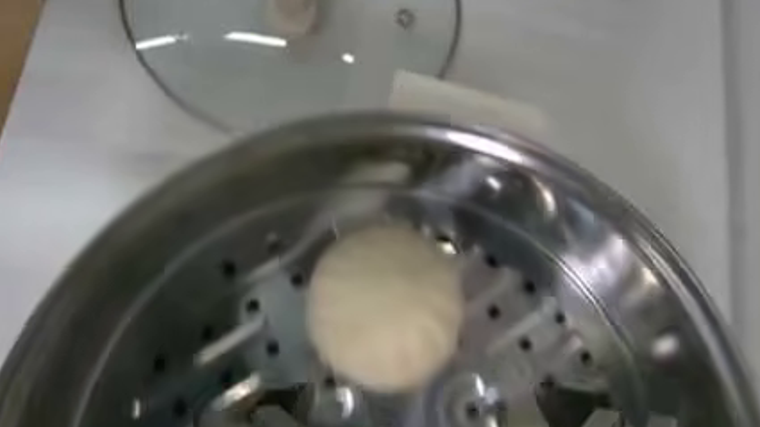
Prompt: Not the length, the width: how wide is the baozi at pixel <381, 304> in millimetres? Just the number.
Response: 74

Prompt: If I'm looking through this camera, how far away is the baozi at pixel <381, 304> in millimetres? Just the number.
Response: 253

Prompt: Report the point-to-point distance between the baozi at pixel <381, 304> and the steamer at pixel <682, 354>. [millimetres] Just the number.
Response: 131

